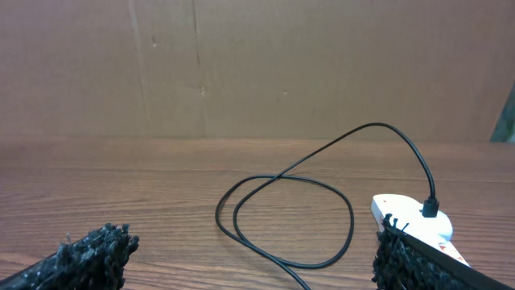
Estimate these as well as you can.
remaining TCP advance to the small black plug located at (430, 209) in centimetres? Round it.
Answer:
Approx. 16 cm.
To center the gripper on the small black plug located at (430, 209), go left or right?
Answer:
Right.
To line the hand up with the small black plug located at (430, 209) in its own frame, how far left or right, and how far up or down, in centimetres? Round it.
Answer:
Right 19 cm / down 11 cm.
